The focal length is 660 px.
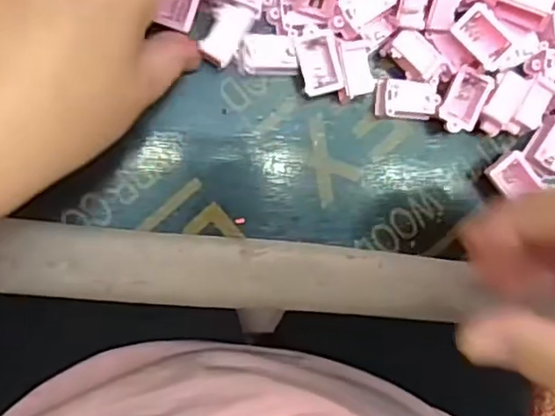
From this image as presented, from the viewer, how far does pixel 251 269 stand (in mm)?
298

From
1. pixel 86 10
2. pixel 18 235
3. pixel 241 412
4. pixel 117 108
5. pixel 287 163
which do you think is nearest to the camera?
pixel 86 10

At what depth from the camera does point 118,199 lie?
300 mm

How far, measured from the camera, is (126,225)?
0.986 ft

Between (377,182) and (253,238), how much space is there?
0.214ft

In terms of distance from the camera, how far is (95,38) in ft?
0.687

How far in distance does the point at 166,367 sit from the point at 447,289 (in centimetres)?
16.6

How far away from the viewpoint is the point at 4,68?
19.8cm

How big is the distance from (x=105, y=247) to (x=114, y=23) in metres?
0.113

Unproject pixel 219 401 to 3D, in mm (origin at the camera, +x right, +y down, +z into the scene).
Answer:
(-31, 103, 349)

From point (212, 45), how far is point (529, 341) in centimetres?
17.6

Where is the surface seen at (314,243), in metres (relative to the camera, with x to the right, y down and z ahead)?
(0.017, 0.017, 0.307)

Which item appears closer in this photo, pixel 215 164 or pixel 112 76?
pixel 112 76

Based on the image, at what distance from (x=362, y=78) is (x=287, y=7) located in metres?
0.047

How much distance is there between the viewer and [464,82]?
0.315 meters

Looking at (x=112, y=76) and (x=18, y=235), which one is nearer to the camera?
(x=112, y=76)

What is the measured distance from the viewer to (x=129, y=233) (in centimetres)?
29.2

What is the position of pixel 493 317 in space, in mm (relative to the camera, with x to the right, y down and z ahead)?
(76, 38, 232)

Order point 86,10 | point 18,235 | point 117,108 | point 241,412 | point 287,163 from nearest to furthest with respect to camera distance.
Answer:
point 86,10, point 117,108, point 18,235, point 287,163, point 241,412

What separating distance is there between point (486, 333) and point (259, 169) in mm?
129

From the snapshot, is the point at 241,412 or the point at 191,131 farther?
the point at 241,412

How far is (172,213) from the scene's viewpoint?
304mm

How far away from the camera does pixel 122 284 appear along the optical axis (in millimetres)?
292
